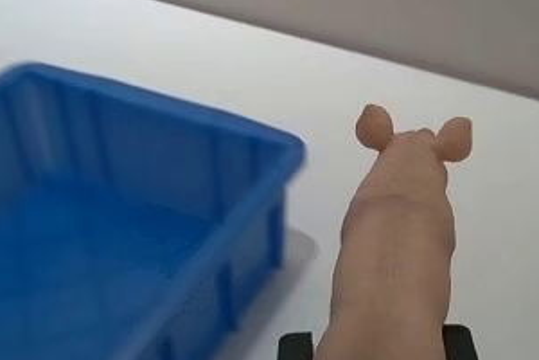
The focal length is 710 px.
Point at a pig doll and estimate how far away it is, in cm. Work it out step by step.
Location: (397, 267)
Edges: (330, 305), (446, 317)
Apparent size = sqrt((446 - 330)^2 + (317 - 305)^2) = 117 px
Real size ≈ 2.8 cm
Distance from the camera = focal length * real size / apparent size = 710 * 2.8 / 117 = 17.0 cm
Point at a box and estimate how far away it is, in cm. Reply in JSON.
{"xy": [18, 283], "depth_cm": 35.3}
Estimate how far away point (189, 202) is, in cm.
39.4
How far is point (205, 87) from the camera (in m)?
0.517
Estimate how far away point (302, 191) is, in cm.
43.1
